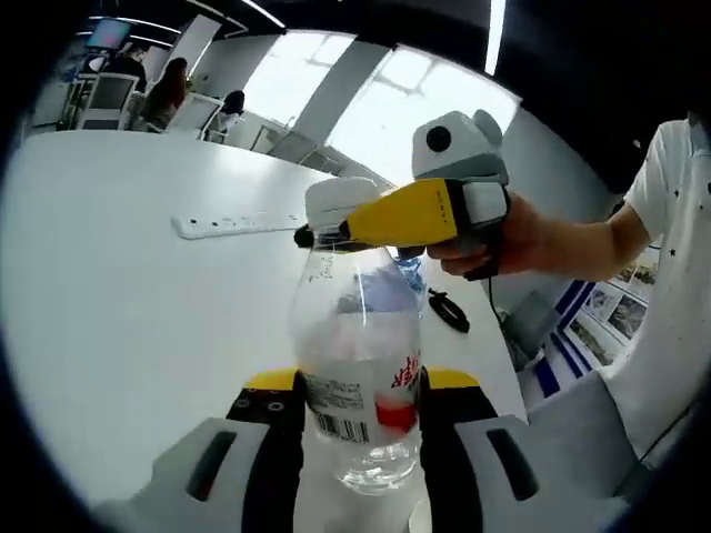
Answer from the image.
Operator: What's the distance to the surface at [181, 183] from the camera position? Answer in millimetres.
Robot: 316 mm.
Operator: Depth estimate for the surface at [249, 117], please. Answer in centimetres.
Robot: 285.1 cm.
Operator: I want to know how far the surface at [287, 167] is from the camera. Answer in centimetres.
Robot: 97.4 cm.
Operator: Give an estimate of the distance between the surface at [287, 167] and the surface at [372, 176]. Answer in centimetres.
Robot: 170.8 cm.
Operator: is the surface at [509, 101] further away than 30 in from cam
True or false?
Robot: True.
